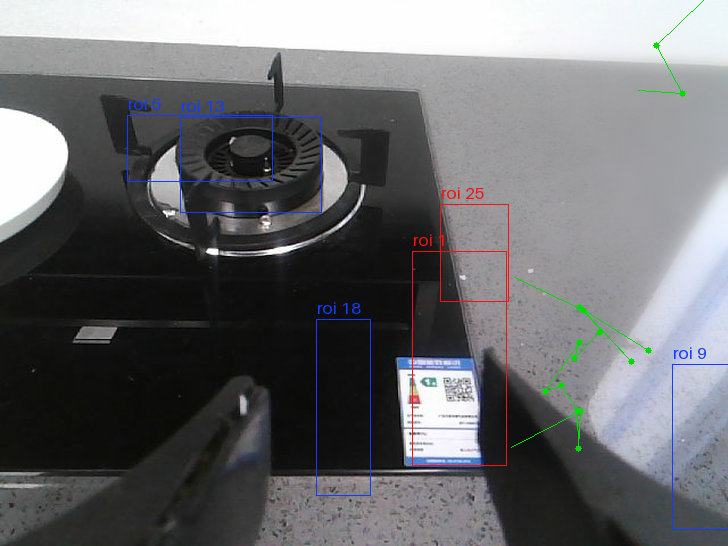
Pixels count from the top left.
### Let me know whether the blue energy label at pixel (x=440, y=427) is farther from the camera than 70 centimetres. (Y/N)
N

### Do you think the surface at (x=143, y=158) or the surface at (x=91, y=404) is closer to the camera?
the surface at (x=91, y=404)

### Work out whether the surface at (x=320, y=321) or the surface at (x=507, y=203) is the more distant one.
the surface at (x=507, y=203)

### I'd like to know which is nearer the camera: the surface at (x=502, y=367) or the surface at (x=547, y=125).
the surface at (x=502, y=367)

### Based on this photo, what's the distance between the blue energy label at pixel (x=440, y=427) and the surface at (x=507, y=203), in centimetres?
22 centimetres

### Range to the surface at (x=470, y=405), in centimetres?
31 centimetres

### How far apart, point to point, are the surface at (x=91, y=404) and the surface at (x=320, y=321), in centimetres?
13 centimetres

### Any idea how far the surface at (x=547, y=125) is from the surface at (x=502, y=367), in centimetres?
50 centimetres

